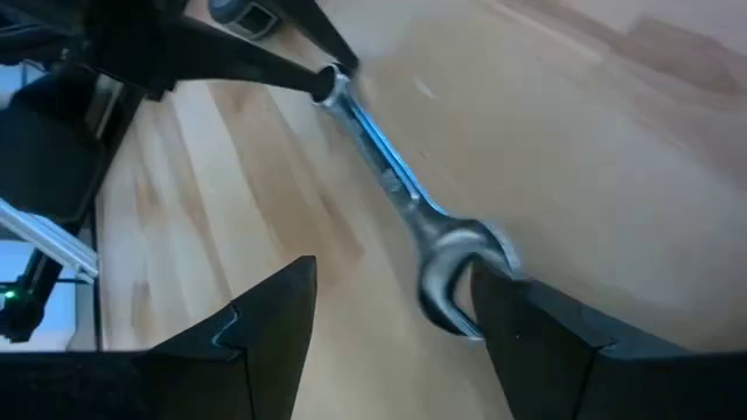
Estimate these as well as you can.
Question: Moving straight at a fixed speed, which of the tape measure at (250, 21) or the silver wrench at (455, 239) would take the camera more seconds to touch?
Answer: The tape measure.

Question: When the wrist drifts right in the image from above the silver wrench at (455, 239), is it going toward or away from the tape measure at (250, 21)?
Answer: Away from.

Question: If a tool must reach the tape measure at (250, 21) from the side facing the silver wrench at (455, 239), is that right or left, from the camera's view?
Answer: Right.

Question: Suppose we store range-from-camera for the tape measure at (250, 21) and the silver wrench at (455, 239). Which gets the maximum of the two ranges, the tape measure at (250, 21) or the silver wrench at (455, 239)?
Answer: The tape measure.

